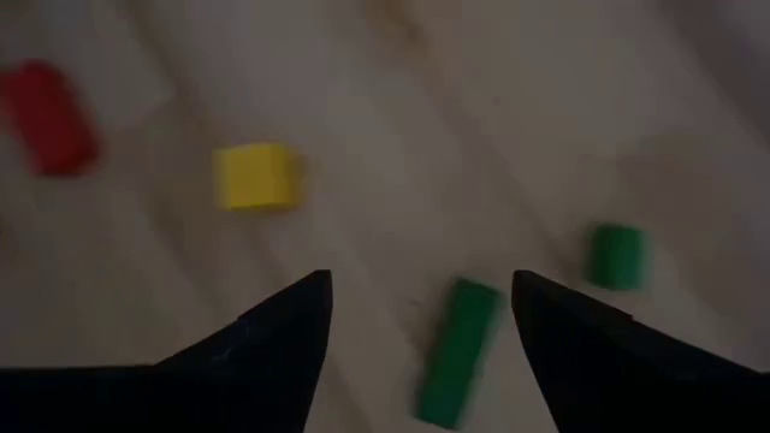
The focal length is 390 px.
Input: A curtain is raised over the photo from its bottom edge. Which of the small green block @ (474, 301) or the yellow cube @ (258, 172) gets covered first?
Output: The small green block
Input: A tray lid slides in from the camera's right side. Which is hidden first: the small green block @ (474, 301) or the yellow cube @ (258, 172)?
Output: The small green block
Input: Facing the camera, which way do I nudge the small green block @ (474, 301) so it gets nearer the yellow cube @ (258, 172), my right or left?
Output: Right
